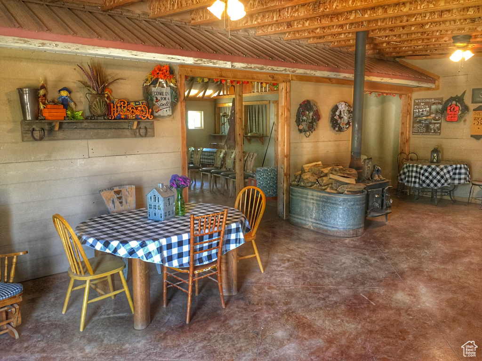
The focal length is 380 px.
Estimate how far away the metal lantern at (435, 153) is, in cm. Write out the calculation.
Edges: (436, 145), (435, 162)
Physical size ≈ 35.0 cm
Size in pixels = √((436 - 435)² + (162 - 145)²) = 17 px
Depth = focal length × physical size / size in pixels = 380 × 35.0 / 17 = 782.4 cm
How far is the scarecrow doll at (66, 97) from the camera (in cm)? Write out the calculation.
Edges: (60, 89), (67, 110)
Physical size ≈ 23.9 cm
Size in pixels = √((67 - 60)² + (110 - 89)²) = 22 px
Depth = focal length × physical size / size in pixels = 380 × 23.9 / 22 = 412.8 cm
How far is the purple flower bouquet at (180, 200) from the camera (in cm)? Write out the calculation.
Edges: (183, 175), (176, 216)
Physical size ≈ 39.7 cm
Size in pixels = √((183 - 176)² + (216 - 175)²) = 42 px
Depth = focal length × physical size / size in pixels = 380 × 39.7 / 42 = 359.2 cm
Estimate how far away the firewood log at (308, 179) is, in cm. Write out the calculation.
Edges: (300, 178), (317, 178)
Physical size ≈ 27.3 cm
Size in pixels = 317 - 300 = 17 px
Depth = focal length × physical size / size in pixels = 380 × 27.3 / 17 = 610.2 cm
